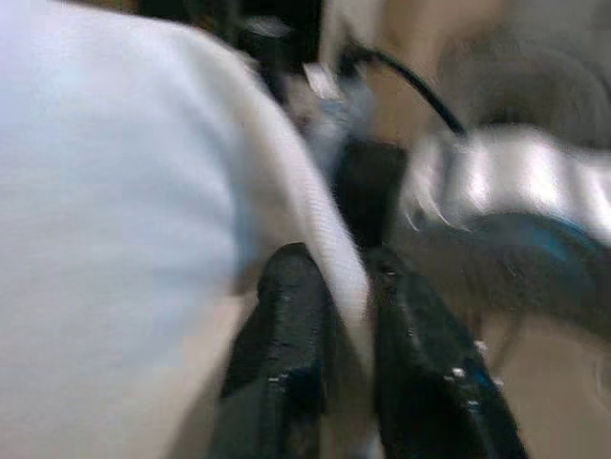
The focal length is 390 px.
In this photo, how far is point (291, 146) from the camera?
0.092m

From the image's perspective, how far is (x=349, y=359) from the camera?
3.02 inches

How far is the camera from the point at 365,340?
7.7 centimetres

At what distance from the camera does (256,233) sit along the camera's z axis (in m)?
0.101

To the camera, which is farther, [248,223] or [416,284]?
[248,223]

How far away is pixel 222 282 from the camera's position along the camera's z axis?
9.9 centimetres

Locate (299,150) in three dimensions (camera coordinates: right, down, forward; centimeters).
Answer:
(-0.2, -1.9, 9.3)

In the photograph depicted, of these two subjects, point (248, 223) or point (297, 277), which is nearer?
point (297, 277)

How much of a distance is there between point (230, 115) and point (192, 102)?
11 millimetres

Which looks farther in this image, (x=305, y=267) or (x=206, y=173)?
(x=206, y=173)

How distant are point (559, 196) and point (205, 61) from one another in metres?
0.102

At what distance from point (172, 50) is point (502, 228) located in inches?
4.03

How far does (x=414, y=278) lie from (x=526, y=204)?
5.0cm

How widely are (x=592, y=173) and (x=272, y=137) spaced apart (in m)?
0.096

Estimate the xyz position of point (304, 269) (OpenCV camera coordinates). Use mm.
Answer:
(-1, 8, 77)

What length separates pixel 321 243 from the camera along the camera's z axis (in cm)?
8.0

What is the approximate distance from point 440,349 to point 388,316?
0.034ft

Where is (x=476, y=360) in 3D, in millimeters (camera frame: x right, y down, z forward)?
(27, 21, 62)

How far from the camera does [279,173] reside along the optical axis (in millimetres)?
91

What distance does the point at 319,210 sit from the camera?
84 mm

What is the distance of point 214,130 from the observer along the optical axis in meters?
0.101
